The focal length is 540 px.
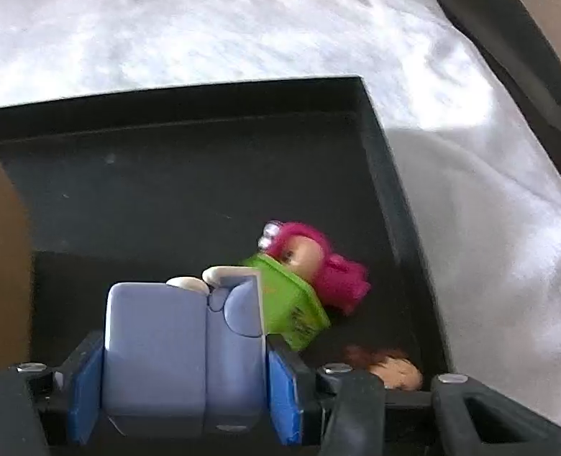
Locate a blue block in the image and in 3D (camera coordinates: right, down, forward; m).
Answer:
(165, 360), at (-0.026, 0.030, 0.117)

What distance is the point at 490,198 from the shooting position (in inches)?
13.14

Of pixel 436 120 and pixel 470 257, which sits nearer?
pixel 470 257

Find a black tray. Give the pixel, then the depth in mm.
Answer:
(208,173), 347 mm

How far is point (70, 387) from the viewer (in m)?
0.092

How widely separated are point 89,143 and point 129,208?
74 mm

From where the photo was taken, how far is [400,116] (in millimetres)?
405

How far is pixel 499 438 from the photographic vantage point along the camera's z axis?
3.09 inches

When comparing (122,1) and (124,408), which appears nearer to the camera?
(124,408)

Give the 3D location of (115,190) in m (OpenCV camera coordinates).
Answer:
(-0.107, -0.025, 0.337)

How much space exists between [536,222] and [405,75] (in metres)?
0.183

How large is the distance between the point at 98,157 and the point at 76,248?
80 mm

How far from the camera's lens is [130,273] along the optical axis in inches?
11.72

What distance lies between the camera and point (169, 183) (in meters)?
0.342

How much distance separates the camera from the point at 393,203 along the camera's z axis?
315 mm

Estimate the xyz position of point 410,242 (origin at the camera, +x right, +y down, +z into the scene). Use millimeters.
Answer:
(72, 8, 289)

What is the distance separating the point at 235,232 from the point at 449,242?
130 mm

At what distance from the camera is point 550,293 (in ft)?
0.937

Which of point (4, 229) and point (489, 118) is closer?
point (4, 229)
